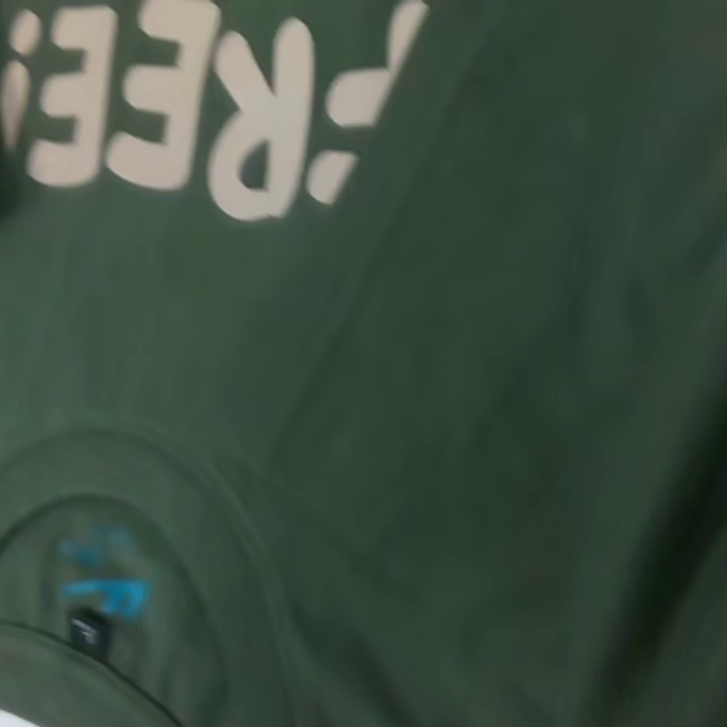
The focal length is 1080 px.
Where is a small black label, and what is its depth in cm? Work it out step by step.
Position in the image: (90, 633)
Edges: (91, 610), (91, 656)
Apparent span = 656 - 610 = 46 px
Physical span ~ 1.4 cm
Distance = focal length * physical span / apparent span = 1080 * 1.4 / 46 = 32.9 cm
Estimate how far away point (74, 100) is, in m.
0.34
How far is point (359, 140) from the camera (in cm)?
27.6
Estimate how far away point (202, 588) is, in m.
0.30
